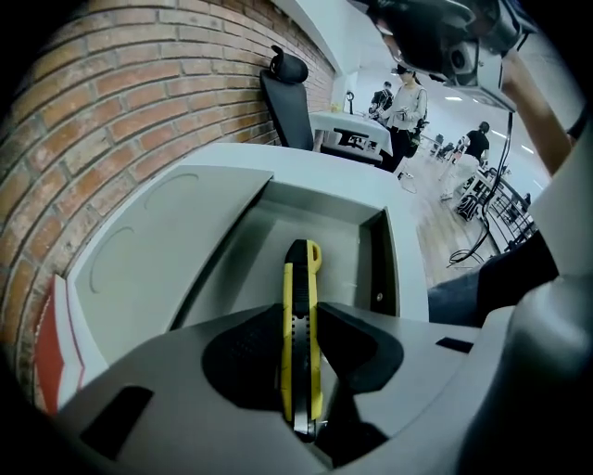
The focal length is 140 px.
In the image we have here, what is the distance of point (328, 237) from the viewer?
16.2cm

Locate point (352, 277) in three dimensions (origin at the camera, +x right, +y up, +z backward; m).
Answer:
(0.056, -0.042, -0.134)

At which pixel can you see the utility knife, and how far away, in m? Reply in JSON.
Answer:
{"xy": [302, 264], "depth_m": 0.114}

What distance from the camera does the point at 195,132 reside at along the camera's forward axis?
31.2 centimetres

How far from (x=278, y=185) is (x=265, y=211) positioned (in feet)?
0.126

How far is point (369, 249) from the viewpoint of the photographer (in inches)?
6.19

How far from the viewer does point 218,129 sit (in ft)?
1.269

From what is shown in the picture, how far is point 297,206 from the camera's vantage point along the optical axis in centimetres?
18.5

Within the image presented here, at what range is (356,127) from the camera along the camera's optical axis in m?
1.021

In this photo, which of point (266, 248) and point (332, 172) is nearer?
point (266, 248)

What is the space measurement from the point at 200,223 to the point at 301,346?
0.124 meters

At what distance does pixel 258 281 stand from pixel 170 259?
0.075 m

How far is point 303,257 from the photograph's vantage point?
0.384 ft

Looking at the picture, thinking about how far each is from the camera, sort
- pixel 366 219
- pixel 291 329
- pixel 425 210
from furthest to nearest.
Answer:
pixel 425 210, pixel 366 219, pixel 291 329

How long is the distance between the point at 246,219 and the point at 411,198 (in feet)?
7.565

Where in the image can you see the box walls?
(227, 243)

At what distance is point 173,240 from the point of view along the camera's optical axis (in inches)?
3.58

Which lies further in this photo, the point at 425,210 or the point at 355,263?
the point at 425,210

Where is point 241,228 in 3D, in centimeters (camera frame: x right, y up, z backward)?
(-6.6, 1.0, -15.9)
